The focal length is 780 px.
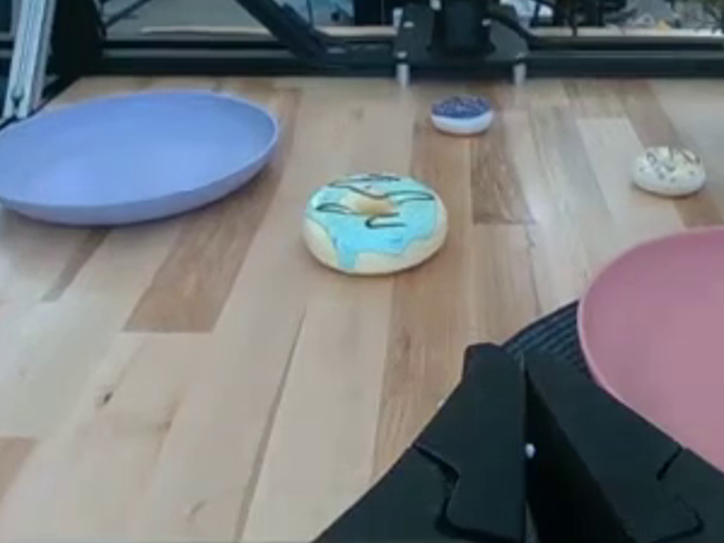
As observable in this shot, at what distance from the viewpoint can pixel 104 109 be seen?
61.2cm

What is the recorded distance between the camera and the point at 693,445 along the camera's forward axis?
0.953 ft

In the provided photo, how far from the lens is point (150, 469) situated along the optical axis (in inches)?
12.40

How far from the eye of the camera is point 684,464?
6.9cm

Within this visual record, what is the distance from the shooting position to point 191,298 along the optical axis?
1.373 feet

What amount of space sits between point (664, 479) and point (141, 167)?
1.730ft

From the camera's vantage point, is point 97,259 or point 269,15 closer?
point 97,259

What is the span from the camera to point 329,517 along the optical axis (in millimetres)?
287

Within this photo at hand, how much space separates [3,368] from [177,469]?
11.5cm

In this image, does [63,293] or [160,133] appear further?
[160,133]

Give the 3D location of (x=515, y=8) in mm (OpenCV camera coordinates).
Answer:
(149, -255, 738)

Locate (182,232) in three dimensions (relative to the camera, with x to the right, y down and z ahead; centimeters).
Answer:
(-10.5, -2.3, 47.9)

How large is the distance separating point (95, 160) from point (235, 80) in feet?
0.674

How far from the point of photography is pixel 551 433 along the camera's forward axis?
0.082 metres

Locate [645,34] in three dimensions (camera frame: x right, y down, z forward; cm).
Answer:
(28.5, -23.7, 75.1)

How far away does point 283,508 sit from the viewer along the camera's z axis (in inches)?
11.52

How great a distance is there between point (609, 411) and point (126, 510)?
253mm

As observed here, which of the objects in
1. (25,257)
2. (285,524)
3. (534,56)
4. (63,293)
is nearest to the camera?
(285,524)

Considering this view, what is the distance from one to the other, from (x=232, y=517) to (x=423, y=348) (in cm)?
12.0

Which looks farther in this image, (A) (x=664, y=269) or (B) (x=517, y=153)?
(B) (x=517, y=153)

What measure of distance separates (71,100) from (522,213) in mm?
432

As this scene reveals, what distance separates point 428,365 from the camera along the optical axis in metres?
0.357

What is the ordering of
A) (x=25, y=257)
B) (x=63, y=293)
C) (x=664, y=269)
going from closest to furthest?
(x=664, y=269)
(x=63, y=293)
(x=25, y=257)
